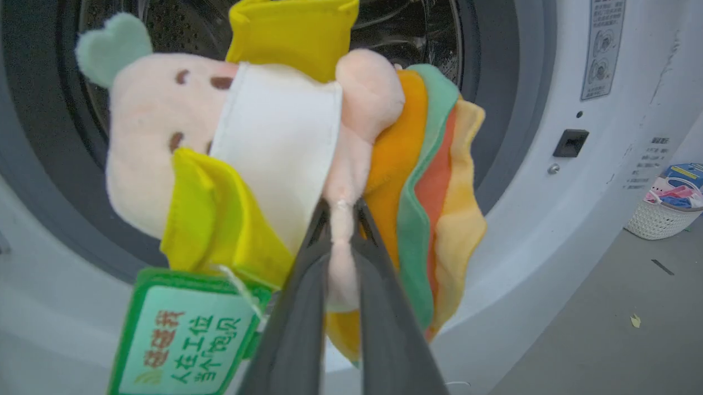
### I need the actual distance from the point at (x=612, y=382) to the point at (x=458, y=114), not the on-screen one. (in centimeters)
74.4 cm

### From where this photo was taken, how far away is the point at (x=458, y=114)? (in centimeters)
11.3 cm

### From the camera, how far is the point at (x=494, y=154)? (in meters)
0.199 m

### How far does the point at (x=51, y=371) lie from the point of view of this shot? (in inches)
8.2 in

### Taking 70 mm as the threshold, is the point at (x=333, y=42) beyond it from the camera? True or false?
True

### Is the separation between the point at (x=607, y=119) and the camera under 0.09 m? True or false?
False

